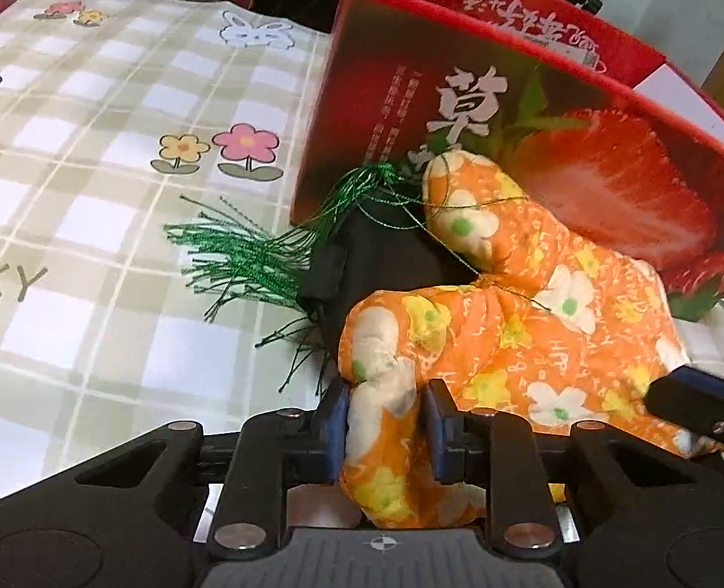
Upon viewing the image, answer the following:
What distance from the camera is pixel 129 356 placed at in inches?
7.18

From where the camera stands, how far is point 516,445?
0.089 m

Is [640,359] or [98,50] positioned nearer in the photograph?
[640,359]

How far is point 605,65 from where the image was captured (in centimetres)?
38.1

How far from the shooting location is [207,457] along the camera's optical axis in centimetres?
9.3

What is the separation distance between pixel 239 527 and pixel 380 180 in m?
0.168

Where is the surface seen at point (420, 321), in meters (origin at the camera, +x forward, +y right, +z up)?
(0.151, 0.018, -0.009)

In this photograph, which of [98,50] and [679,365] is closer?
[679,365]

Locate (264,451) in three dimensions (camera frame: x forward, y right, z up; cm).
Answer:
(8.8, -1.8, -3.0)

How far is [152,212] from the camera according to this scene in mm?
233

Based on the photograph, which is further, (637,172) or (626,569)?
(637,172)

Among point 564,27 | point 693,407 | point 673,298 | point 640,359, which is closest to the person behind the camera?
point 693,407

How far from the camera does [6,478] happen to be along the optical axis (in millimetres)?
134

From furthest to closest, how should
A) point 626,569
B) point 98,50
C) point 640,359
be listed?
1. point 98,50
2. point 640,359
3. point 626,569

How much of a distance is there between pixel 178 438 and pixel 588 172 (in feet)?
0.705

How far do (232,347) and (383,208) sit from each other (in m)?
0.085

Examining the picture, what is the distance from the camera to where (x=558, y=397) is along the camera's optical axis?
0.579ft

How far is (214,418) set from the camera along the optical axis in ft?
0.583

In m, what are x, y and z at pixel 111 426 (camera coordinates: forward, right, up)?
(0.162, -0.094, -0.050)

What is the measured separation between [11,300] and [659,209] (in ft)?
1.077

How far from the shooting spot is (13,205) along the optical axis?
0.678ft

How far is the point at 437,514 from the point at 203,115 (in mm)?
277

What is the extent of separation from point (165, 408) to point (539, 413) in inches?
5.54
